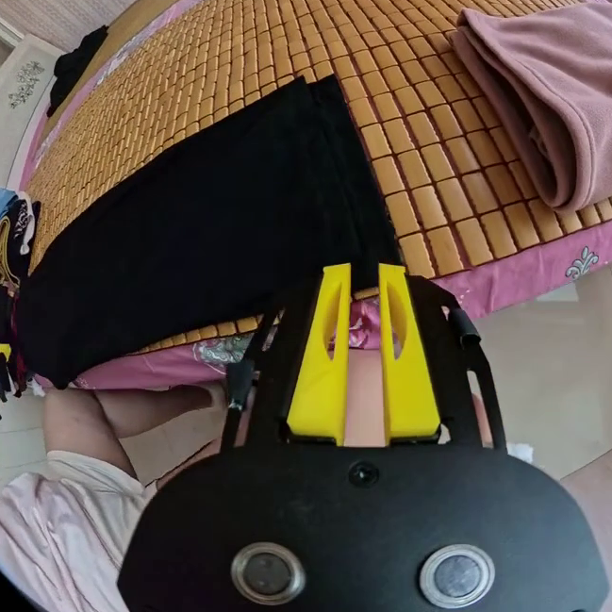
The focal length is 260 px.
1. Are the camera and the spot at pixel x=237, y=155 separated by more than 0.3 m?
nope
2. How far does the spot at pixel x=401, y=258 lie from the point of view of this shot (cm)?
approximately 18.4 cm
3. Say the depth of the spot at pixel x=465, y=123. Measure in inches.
approximately 6.2 in
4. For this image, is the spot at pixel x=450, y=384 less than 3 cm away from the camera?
nope
